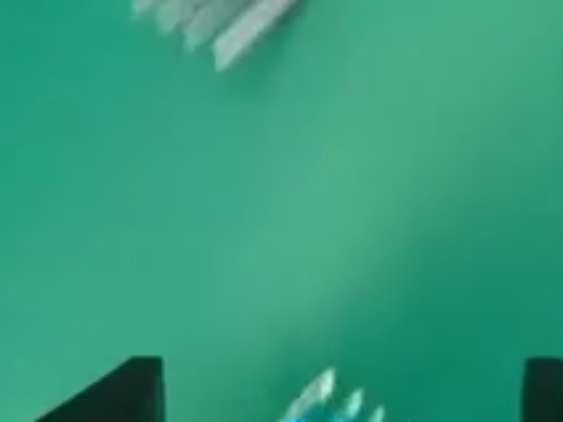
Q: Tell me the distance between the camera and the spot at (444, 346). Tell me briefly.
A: It's 16.9 cm away.
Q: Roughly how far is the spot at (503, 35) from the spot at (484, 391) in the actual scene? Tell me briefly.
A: My estimate is 7.0 cm.
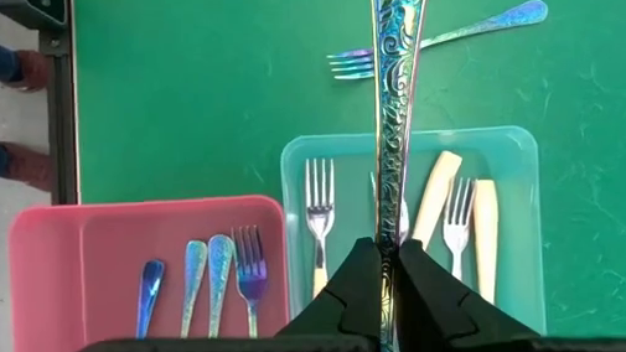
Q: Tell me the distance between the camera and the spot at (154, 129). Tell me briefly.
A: It's 35.5 cm away.
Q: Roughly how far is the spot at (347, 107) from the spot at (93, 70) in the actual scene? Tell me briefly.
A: My estimate is 22.1 cm.
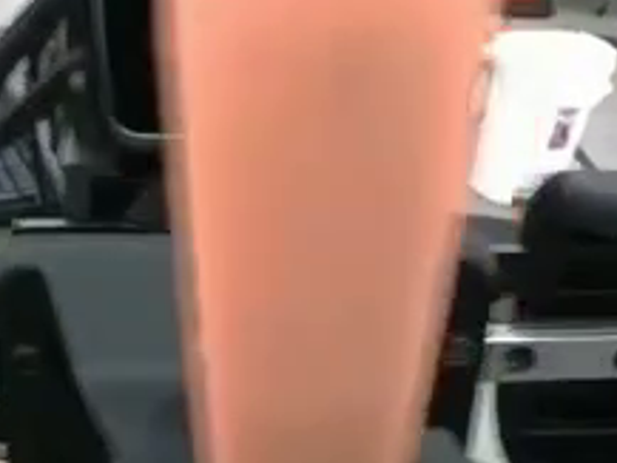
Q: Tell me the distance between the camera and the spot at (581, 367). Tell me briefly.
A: It's 17.5 cm away.
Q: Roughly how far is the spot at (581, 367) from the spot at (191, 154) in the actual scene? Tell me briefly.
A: My estimate is 12.7 cm.
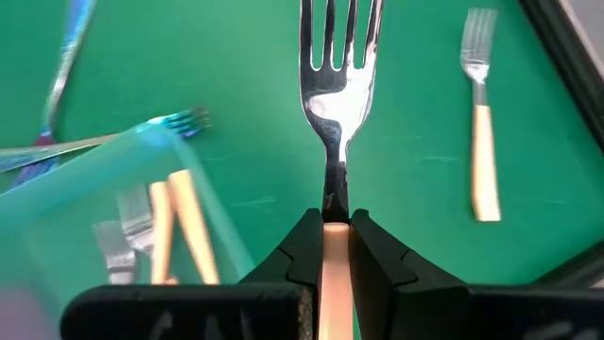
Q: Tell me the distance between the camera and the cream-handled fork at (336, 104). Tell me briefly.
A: It's 10.1 cm away.
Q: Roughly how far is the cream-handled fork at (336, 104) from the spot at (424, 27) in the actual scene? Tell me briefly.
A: My estimate is 25.8 cm.
